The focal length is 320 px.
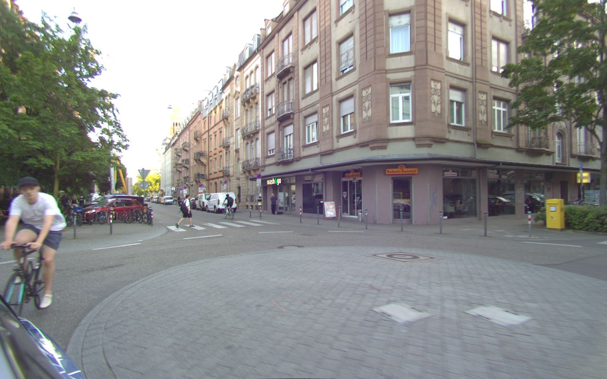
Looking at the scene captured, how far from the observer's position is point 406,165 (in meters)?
15.7

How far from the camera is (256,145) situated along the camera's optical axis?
31988 mm

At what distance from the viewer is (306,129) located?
23.2m

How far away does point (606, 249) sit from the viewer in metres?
8.58

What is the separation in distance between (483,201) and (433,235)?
22.8 ft

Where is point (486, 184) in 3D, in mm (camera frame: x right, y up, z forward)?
(10500, 196, 17647)

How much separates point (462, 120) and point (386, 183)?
5927mm

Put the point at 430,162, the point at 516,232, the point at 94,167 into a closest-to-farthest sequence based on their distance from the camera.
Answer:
the point at 516,232
the point at 430,162
the point at 94,167

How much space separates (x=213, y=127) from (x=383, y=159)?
120 ft

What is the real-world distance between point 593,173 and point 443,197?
14963 millimetres

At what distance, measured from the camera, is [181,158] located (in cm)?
7237

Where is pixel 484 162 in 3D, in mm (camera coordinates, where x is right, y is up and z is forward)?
(9265, 1266, 15777)

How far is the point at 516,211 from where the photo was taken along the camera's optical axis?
19.0m

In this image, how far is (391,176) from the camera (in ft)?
52.4

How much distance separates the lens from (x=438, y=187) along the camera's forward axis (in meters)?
15.7

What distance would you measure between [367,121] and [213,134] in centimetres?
3425

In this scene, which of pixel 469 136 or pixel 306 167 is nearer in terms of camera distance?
pixel 469 136

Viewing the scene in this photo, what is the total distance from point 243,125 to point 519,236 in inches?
1120

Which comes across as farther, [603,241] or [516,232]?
[516,232]

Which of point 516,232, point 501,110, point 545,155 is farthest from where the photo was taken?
point 545,155

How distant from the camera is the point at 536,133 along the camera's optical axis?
70.1 feet

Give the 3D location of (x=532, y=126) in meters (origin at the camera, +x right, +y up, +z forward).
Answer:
(13.11, 3.36, 17.67)

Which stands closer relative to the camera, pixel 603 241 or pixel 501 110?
pixel 603 241
